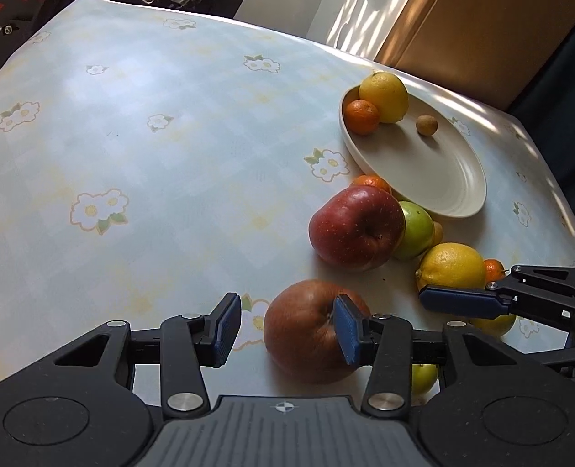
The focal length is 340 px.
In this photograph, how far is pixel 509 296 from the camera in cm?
17.8

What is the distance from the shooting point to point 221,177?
0.892ft

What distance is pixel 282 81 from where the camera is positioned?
0.37 metres

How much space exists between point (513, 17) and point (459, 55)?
13.8 centimetres

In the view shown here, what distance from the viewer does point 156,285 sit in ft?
0.70

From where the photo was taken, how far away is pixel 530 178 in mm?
468

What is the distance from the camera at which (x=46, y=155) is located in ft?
0.74

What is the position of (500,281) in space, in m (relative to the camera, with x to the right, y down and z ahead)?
(0.137, 0.032, 0.188)

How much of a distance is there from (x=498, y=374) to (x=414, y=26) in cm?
57.4

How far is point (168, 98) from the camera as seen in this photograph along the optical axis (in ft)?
0.98

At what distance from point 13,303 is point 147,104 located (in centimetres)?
21.3

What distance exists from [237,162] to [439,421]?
0.860 ft

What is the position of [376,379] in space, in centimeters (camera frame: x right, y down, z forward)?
(1.9, 3.2, 6.9)

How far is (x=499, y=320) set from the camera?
24.4 cm

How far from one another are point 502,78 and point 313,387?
674 millimetres

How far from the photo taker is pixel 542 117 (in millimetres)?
578

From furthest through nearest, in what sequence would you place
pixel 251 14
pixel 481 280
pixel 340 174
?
pixel 251 14 > pixel 340 174 > pixel 481 280

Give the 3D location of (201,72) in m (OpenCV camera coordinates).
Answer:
(-0.094, -0.174, 0.334)

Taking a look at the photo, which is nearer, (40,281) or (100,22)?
(40,281)

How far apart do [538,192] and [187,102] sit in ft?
1.78

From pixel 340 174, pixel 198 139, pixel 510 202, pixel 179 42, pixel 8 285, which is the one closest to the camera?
pixel 8 285

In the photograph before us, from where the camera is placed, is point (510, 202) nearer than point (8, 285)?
No

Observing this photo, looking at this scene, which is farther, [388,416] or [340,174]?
[340,174]
